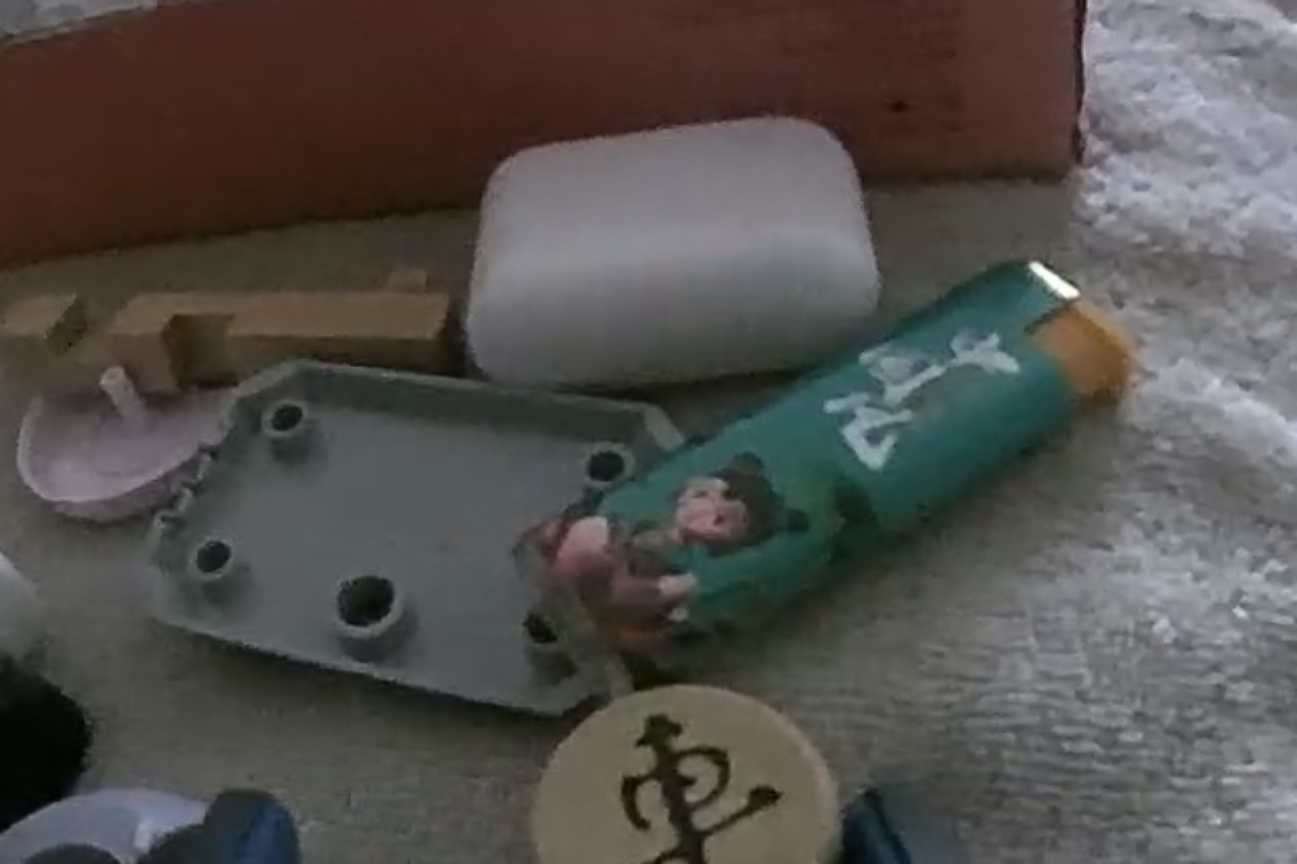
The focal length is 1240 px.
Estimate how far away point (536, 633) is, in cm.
14.1
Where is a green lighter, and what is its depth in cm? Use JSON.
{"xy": [893, 438], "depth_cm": 13.6}
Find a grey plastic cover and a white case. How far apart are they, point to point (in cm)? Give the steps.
Grey plastic cover: at (389, 538), depth ≈ 15.4 cm
White case: at (671, 266), depth ≈ 15.5 cm
Offset in the image plane ≈ 5.0 cm
Depth offset = 15.5 − 15.4 = 0.1 cm
Distance = √(offset in the image plane² + depth offset²) = √(5.0² + 0.1²) = 5.0 cm
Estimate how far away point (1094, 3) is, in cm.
20.5
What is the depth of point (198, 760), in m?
0.14
